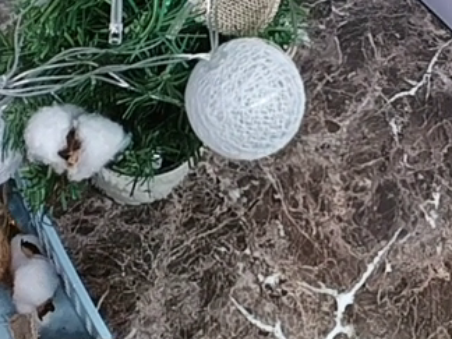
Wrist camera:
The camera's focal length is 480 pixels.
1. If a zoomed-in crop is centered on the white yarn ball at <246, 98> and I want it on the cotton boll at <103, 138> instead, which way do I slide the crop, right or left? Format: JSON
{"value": "left"}
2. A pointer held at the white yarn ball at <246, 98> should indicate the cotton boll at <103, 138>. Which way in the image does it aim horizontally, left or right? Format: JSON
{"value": "left"}
